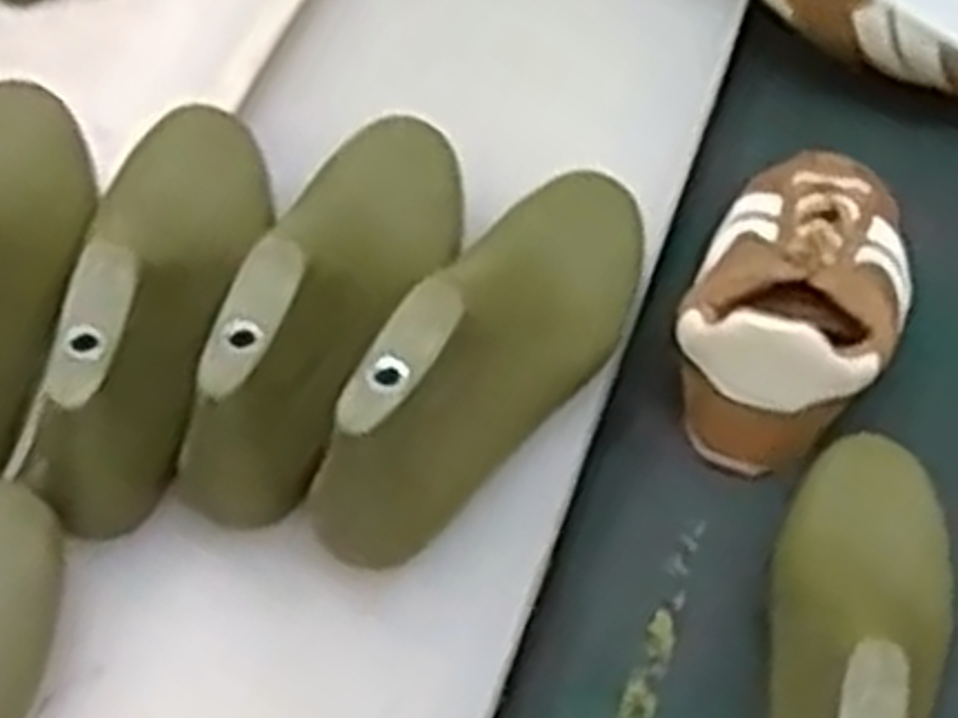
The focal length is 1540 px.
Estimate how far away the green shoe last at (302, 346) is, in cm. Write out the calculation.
Edge pixels: (432, 127), (191, 507)
True span ~ 20.2 cm
Span in the image = sqrt((432 - 191)**2 + (507 - 127)**2) = 450 px
Depth = focal length * true span / span in the image = 1540 * 20.2 / 450 = 69.1 cm
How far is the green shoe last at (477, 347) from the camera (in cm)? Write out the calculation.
Edge pixels: (634, 198), (313, 527)
True span ~ 20.6 cm
Span in the image = sqrt((634 - 313)**2 + (527 - 198)**2) = 460 px
Depth = focal length * true span / span in the image = 1540 * 20.6 / 460 = 69.0 cm
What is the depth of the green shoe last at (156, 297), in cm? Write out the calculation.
Edge pixels: (224, 111), (63, 527)
True span ~ 19.8 cm
Span in the image = sqrt((224 - 63)**2 + (527 - 111)**2) = 446 px
Depth = focal length * true span / span in the image = 1540 * 19.8 / 446 = 68.4 cm
